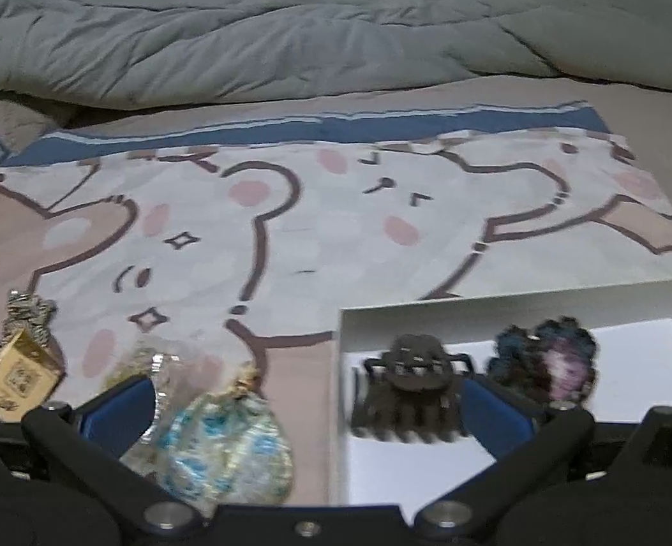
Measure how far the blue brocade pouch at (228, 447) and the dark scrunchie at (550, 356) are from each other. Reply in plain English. About 21.6cm apart.
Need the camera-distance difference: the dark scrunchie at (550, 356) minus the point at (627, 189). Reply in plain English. Close to -18.7cm.
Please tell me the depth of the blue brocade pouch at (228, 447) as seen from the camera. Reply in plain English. It's 28.5cm away.
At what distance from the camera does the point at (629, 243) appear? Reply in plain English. The camera is 41.3cm from the point at (629, 243).
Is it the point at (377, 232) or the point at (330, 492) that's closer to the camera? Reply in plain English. the point at (330, 492)
